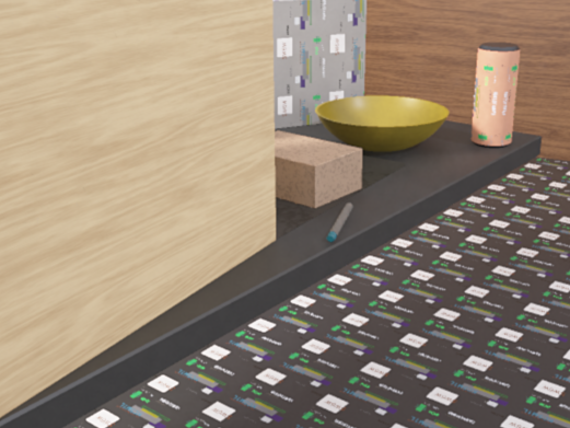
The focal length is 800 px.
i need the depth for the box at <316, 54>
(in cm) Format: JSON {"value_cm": 116.4}
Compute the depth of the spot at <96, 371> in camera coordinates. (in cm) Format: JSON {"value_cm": 56.0}
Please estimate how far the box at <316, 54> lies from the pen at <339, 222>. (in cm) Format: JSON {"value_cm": 43.6}
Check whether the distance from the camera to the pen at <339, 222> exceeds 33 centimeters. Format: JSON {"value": true}
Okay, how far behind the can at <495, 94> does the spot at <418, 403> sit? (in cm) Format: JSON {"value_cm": 62.1}
